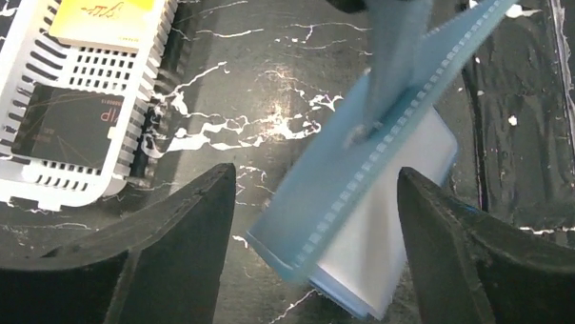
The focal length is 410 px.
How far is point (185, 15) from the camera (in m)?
0.34
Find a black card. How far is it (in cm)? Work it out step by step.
Pixel: (70, 116)
Endpoints: (60, 161), (73, 90)
Size in pixels = sqrt((73 - 60)**2 + (161 - 90)**2) = 72 px
Physical size ~ 5.4 cm
Distance = focal length * physical size / size in pixels = 410 * 5.4 / 72 = 30.8 cm
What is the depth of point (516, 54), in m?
0.31
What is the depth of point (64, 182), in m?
0.30
